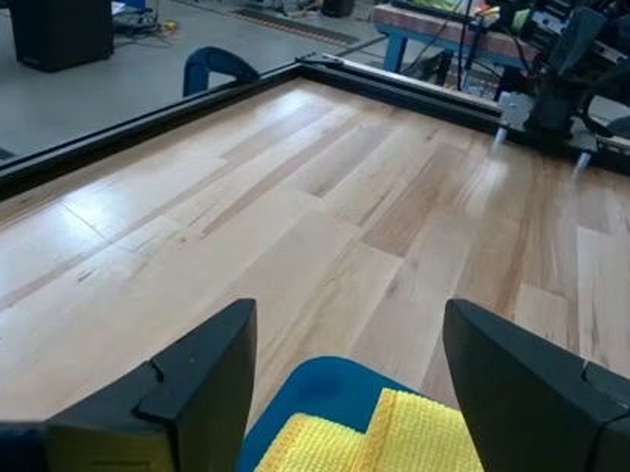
How far is the yellow towel @ (407, 468) in front of your fingers, counting only the direction they point? Answer in a sentence.
The gripper's remaining advance to be level with the yellow towel @ (407, 468) is 2.4 centimetres.
Is the gripper pointing at the yellow towel @ (407, 468) tightly enough, meaning within 5 centimetres?
Nope
